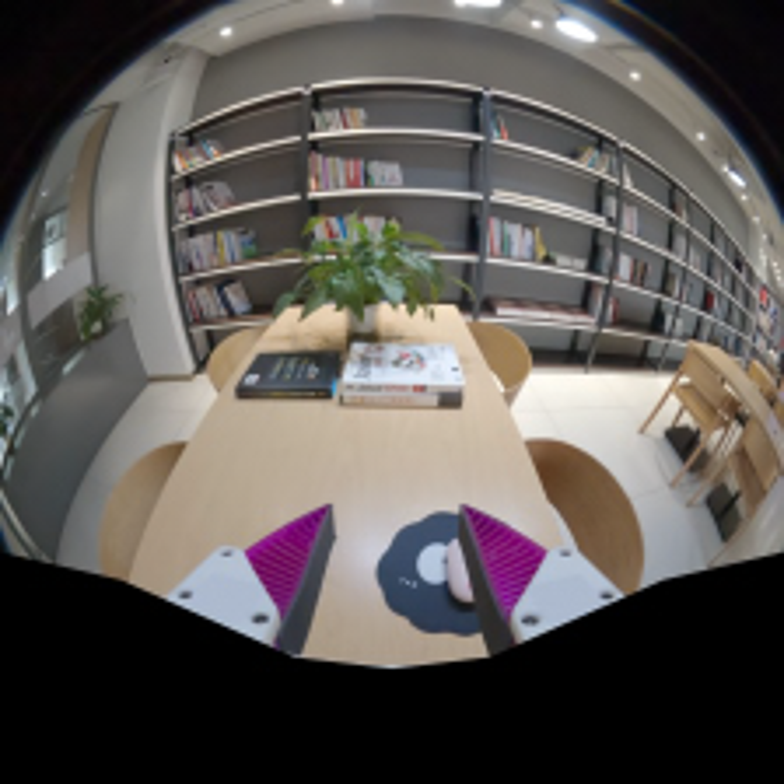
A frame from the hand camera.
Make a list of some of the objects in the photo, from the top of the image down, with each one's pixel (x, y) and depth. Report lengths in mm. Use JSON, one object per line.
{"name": "white book", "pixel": [236, 295], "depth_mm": 2032}
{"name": "wooden chair", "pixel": [232, 351], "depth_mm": 1013}
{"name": "wooden chair", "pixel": [505, 355], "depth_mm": 1039}
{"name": "white book", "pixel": [390, 369], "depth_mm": 691}
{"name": "black book", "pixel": [302, 372], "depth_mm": 720}
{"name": "white book", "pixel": [428, 400], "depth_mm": 661}
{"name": "wooden table", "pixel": [250, 467], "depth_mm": 510}
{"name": "wooden chair", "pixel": [586, 495], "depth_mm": 535}
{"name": "pink computer mouse", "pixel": [456, 561], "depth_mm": 345}
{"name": "dark gray mouse pad", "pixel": [411, 572], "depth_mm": 358}

